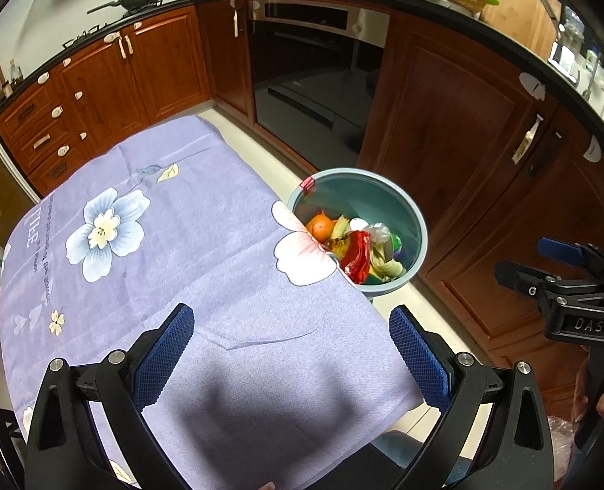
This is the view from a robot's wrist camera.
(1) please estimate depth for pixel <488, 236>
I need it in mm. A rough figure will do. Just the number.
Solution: 442
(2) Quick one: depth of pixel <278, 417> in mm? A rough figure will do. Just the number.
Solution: 183
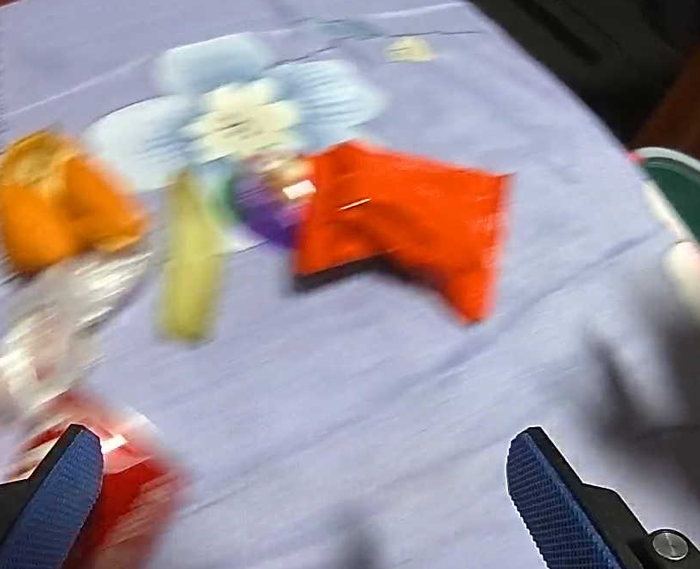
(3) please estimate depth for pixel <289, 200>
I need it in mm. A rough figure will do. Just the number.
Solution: 234
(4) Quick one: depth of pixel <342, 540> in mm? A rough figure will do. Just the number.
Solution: 181
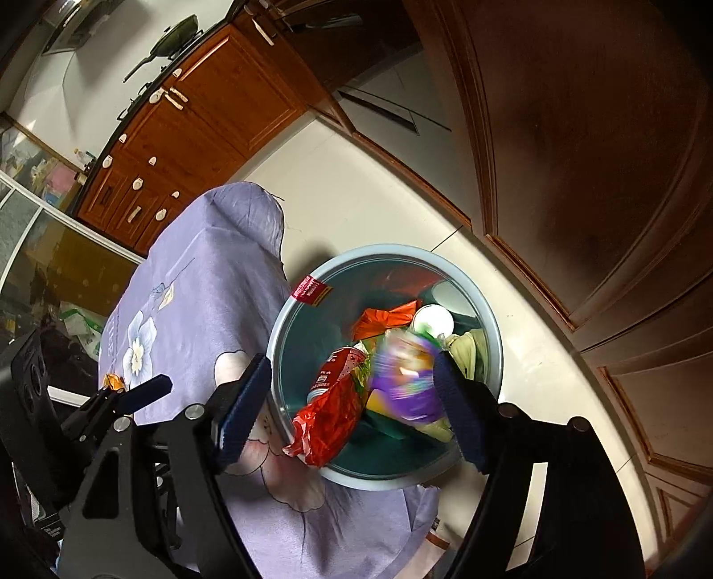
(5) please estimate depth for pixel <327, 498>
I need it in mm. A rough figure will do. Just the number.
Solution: 204
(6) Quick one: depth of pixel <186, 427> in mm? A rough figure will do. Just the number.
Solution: 63
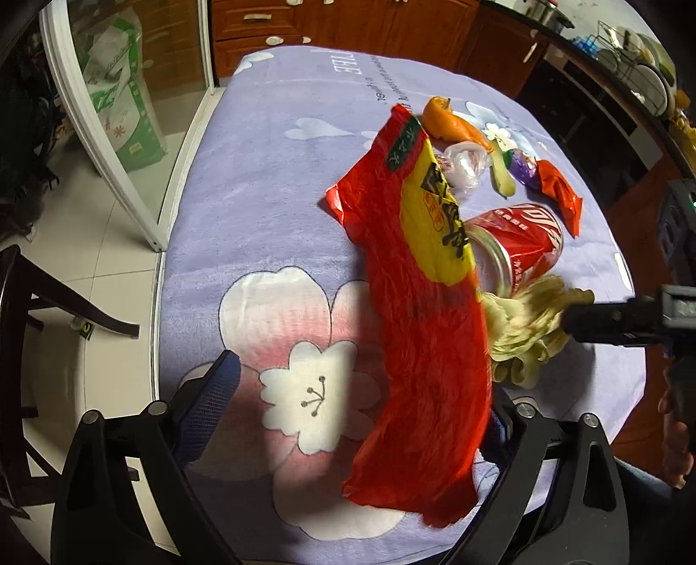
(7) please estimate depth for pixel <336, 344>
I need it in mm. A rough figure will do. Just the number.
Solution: 141
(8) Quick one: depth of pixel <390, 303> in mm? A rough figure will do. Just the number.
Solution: 139
